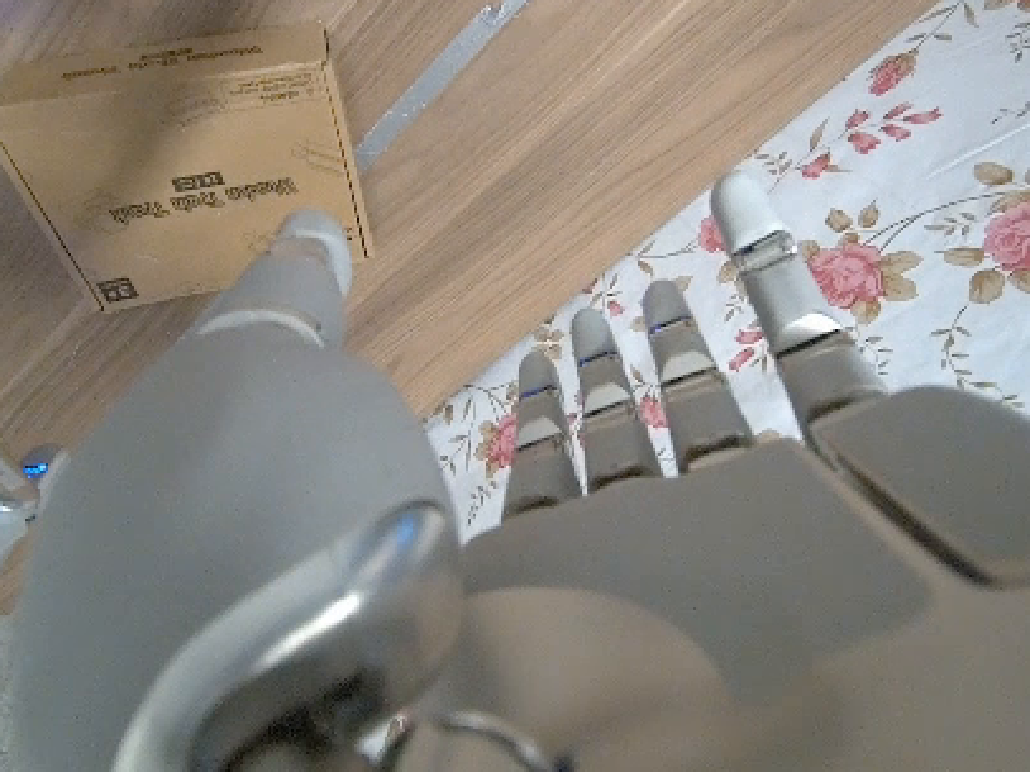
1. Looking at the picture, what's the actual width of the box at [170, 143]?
About 20.2 cm.
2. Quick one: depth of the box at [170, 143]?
About 35.2 cm.
